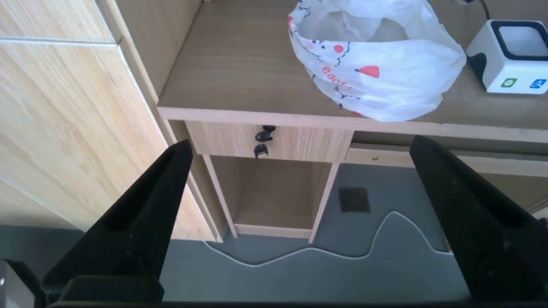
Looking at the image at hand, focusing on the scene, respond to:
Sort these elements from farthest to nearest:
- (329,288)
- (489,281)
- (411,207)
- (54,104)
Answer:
1. (411,207)
2. (329,288)
3. (54,104)
4. (489,281)

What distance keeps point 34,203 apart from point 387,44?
95.3 centimetres

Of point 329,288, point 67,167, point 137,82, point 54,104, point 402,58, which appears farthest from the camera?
point 329,288

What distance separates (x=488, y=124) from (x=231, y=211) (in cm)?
67.1

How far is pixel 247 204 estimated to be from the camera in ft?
3.213

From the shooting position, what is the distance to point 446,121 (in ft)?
1.450

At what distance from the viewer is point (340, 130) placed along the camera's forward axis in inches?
18.92

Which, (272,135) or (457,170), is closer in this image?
(457,170)

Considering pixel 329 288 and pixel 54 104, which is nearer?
pixel 54 104

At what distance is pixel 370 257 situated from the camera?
3.407 feet

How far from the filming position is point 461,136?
0.454 meters

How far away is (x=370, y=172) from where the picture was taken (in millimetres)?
1224

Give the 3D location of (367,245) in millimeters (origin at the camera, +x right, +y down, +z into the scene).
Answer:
(343, 307, 1060)

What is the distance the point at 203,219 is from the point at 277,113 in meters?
0.481

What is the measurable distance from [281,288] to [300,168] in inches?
16.55

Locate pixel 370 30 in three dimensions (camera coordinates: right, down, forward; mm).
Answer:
(185, -257, 551)

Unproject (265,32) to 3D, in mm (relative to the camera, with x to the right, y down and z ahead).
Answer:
(-18, -258, 561)

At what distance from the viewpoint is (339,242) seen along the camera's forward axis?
3.488ft

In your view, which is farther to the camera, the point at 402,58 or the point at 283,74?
the point at 283,74

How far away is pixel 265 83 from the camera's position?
478mm

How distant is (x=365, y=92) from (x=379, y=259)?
823 millimetres

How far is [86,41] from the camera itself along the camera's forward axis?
13.92 inches

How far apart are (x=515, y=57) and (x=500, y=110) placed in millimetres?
81
